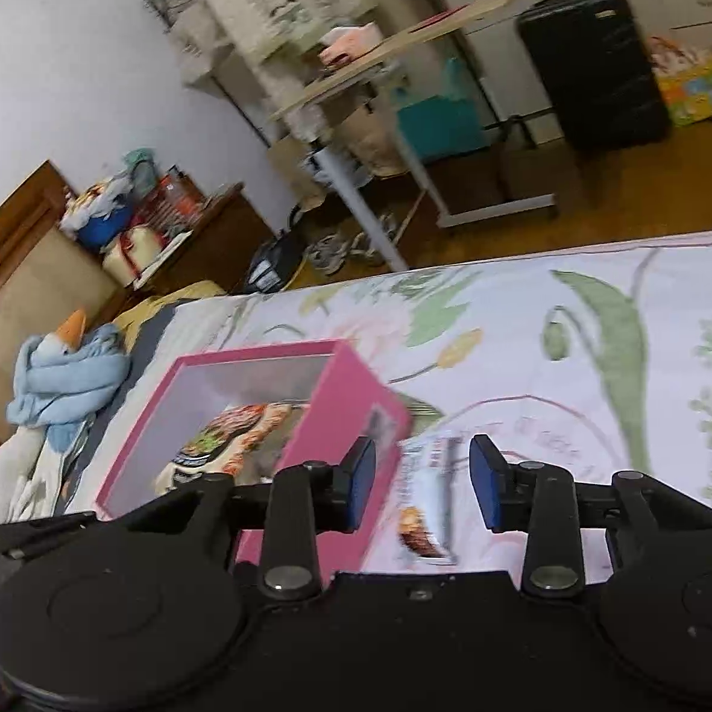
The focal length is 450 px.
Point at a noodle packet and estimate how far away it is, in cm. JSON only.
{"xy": [427, 454], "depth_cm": 32.4}
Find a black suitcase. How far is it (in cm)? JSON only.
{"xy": [582, 38], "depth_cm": 101.3}
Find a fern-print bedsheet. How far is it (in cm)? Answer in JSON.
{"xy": [598, 362], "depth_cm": 33.1}
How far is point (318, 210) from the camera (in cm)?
186.8
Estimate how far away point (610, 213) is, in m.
1.110
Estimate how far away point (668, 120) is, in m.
1.160
